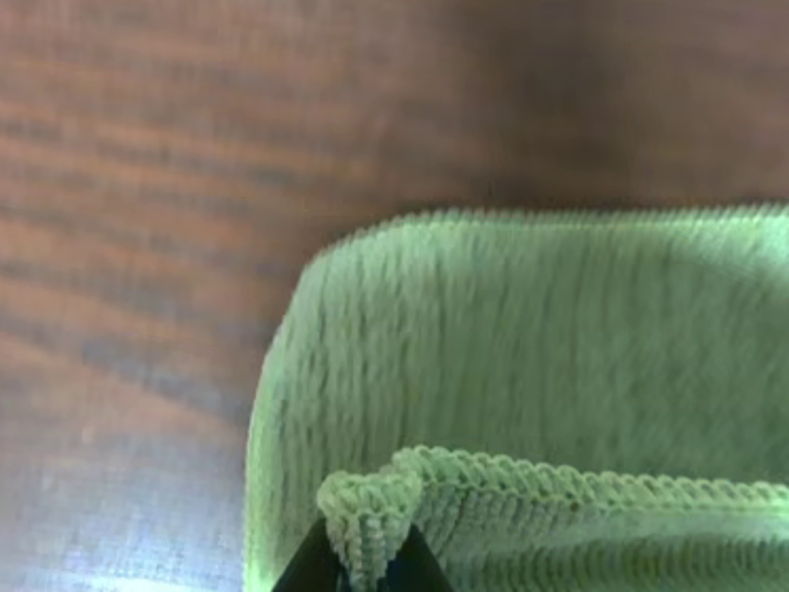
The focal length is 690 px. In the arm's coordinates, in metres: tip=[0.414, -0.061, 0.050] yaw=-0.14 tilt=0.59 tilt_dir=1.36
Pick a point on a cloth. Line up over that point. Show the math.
Cloth: at (718, 352)
Where the gripper would land: (341, 494)
Error right in the picture ~ 0.086 m
Error up in the picture ~ 0.032 m
Picture right, in the arm's axes = (cos(yaw), sin(yaw)) = (cos(-0.14), sin(-0.14)) = (0.990, -0.140)
Picture up, in the arm's axes = (-sin(yaw), cos(yaw)) = (0.140, 0.990)
Move = error right * picture right + error up * picture up = 0.086 * (0.990, -0.140) + 0.032 * (0.140, 0.990) = (0.090, 0.020) m
Goal = tip + move = (0.414, -0.061) + (0.090, 0.020) = (0.504, -0.041) m
Distance to move = sqrt(0.090**2 + 0.020**2) = 0.092 m
Lined up to begin with (within 0.02 m)? 0.092 >= 0.02, so no
